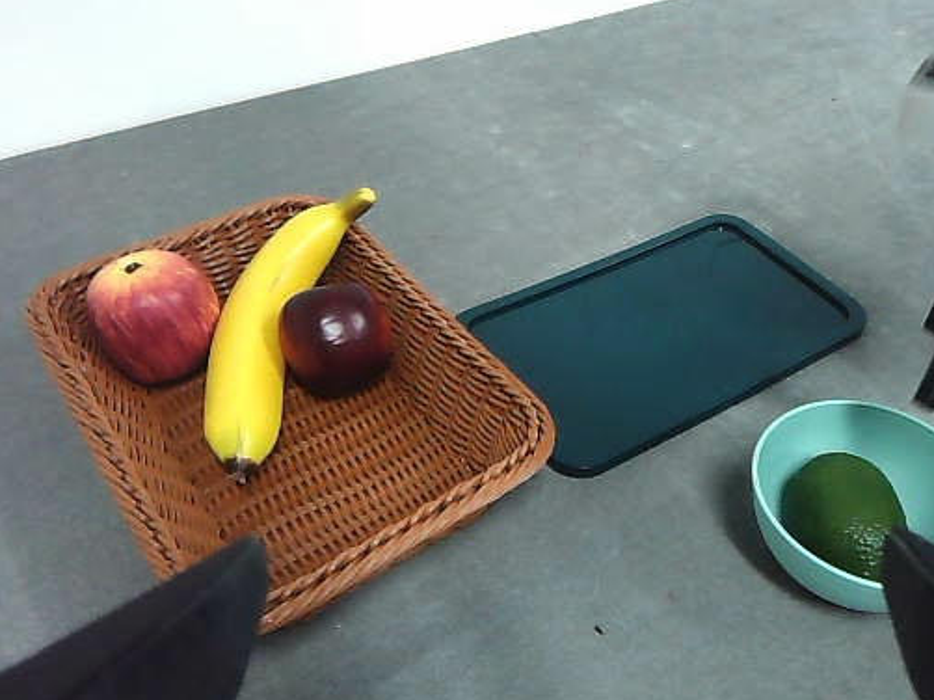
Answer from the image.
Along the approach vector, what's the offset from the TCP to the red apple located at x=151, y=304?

Depth-wise, along the approach, the red apple located at x=151, y=304 lies in front of the fingers by 35 centimetres.

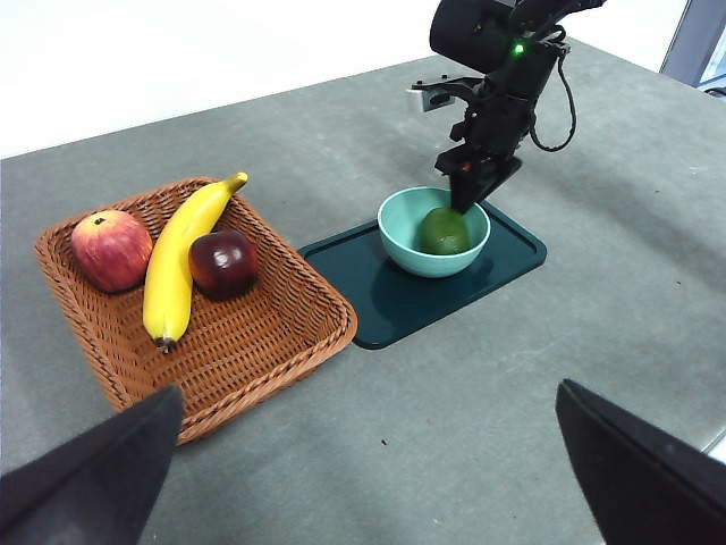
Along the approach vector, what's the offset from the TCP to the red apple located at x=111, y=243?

Depth-wise, along the approach, the red apple located at x=111, y=243 lies in front of the fingers by 35 centimetres.

